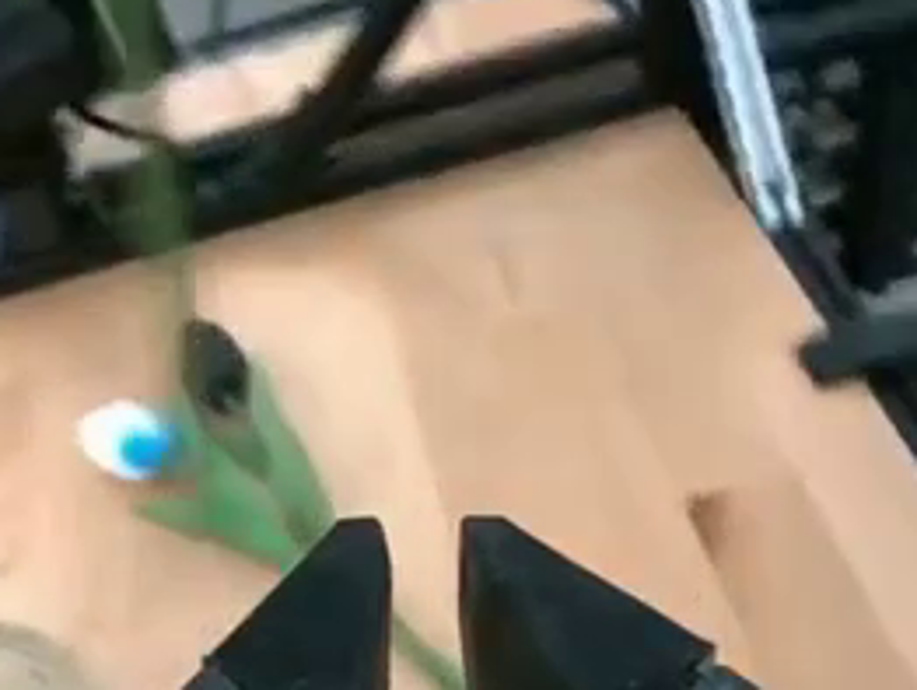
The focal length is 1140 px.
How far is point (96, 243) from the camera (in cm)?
64.4
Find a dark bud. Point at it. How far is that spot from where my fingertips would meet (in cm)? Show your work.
Where the fingertips would meet: at (422, 591), depth ~ 11.0 cm
Dark bud: at (218, 376), depth ~ 53.1 cm
Forward = object depth - fingertip depth = 53.1 - 11.0 = 42.1 cm
Right of the fingertips ~ -5.6 cm
Down from the fingertips ~ -2.7 cm
Distance = sqrt(forward**2 + right**2 + down**2) = sqrt(42.1**2 + (-5.6)**2 + (-2.7)**2) = 42.6 cm
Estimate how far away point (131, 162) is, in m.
0.672
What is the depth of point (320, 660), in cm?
7.5
